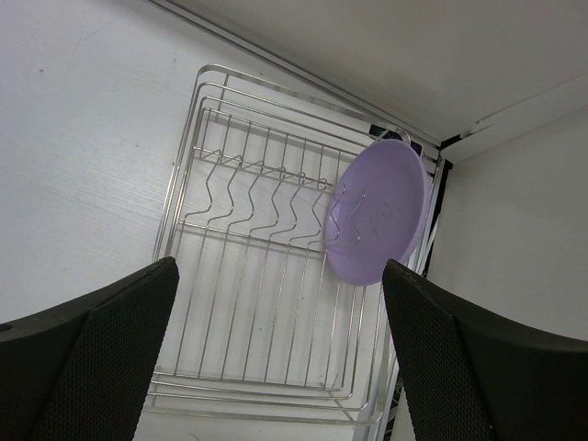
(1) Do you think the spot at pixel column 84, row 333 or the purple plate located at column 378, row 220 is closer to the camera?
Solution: the spot at pixel column 84, row 333
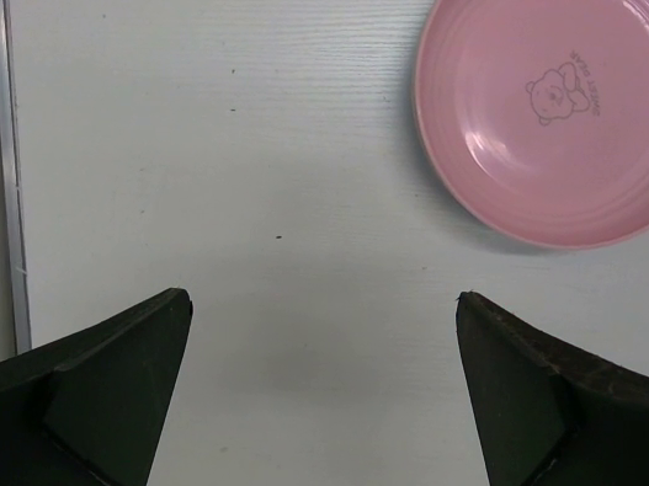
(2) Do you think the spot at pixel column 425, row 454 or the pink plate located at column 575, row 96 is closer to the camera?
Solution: the pink plate located at column 575, row 96
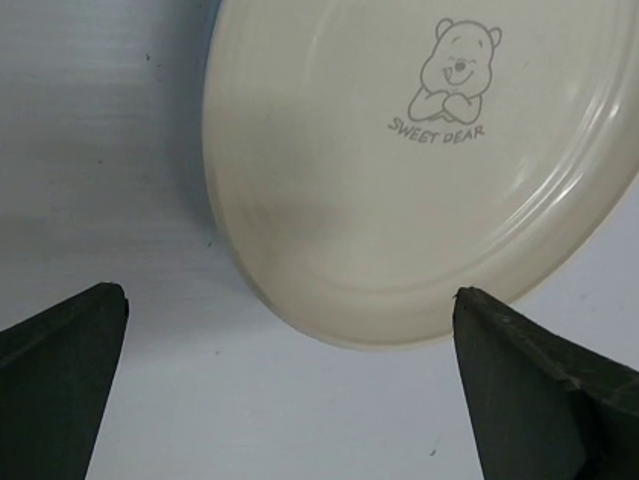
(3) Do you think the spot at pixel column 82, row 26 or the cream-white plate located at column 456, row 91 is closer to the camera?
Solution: the spot at pixel column 82, row 26
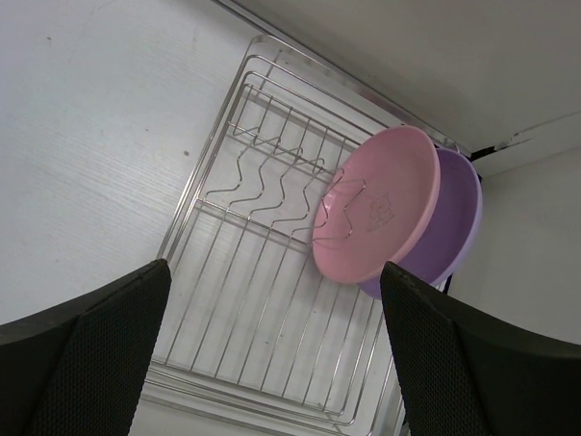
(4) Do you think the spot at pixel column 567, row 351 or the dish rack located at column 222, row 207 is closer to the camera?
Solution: the spot at pixel column 567, row 351
